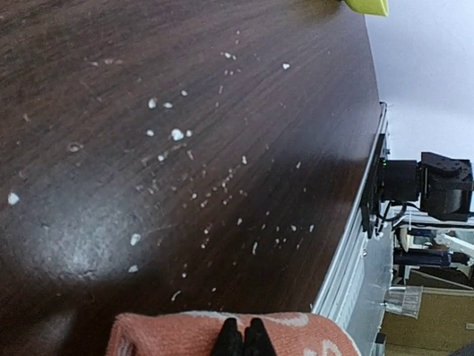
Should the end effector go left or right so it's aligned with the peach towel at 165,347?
left
